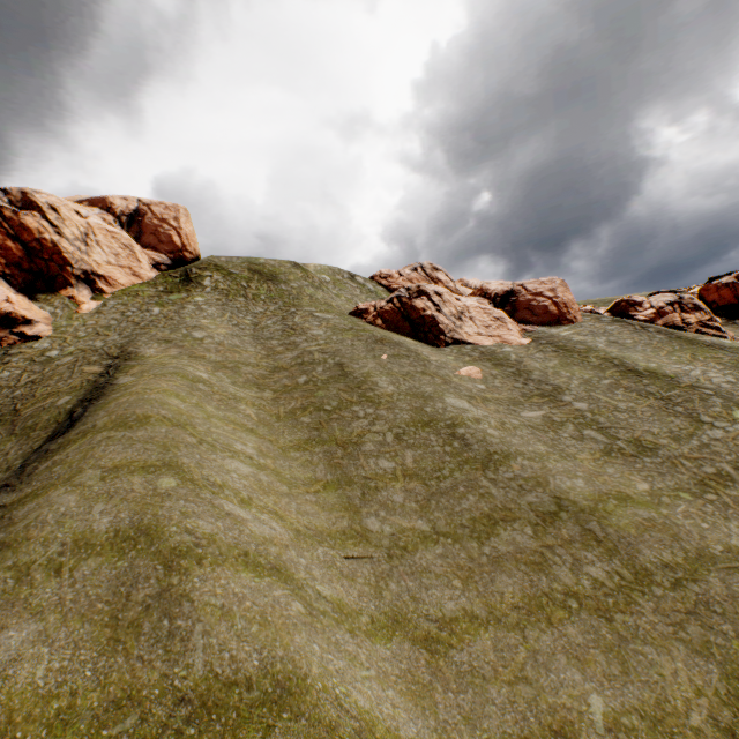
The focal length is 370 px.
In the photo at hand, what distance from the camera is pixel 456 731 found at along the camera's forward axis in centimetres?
898

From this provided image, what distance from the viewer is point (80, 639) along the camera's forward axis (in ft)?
25.3

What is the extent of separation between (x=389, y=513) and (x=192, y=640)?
29.0ft

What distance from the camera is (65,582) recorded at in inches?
338

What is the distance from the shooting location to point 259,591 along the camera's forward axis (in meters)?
9.50

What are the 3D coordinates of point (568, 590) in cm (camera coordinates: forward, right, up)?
(1288, 694, -771)

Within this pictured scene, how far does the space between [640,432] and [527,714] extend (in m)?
17.8

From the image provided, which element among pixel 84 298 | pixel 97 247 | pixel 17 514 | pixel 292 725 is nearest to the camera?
pixel 292 725

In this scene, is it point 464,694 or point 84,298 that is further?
point 84,298

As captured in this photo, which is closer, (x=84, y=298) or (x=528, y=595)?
(x=528, y=595)

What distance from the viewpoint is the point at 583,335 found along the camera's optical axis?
36.0 m

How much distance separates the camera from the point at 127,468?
483 inches

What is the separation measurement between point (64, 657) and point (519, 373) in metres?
28.9

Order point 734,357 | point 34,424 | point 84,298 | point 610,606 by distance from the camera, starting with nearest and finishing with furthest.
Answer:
point 610,606
point 34,424
point 734,357
point 84,298

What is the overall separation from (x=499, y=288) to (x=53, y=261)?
46485 mm

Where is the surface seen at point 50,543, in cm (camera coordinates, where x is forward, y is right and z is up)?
(936, -809, -440)

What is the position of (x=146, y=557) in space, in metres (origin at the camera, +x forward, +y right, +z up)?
(9.34, -5.65, -4.74)

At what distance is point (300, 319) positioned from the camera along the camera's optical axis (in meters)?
38.2

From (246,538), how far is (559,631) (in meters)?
10.2

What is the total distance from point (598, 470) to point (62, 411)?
93.5ft

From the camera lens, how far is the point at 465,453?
19.0 m

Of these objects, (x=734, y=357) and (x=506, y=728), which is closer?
(x=506, y=728)

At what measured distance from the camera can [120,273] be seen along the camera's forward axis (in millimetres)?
40406
